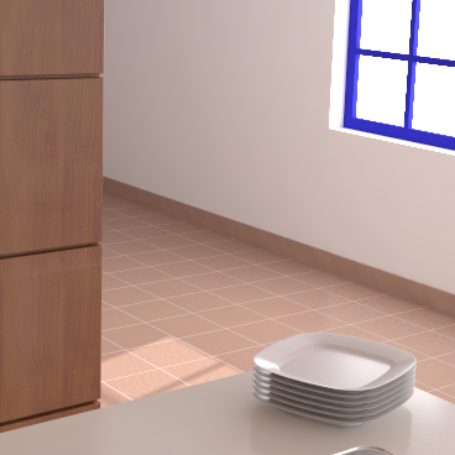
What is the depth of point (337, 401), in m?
1.71
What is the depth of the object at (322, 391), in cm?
171.7
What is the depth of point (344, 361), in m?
1.71
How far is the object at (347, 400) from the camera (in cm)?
172.1
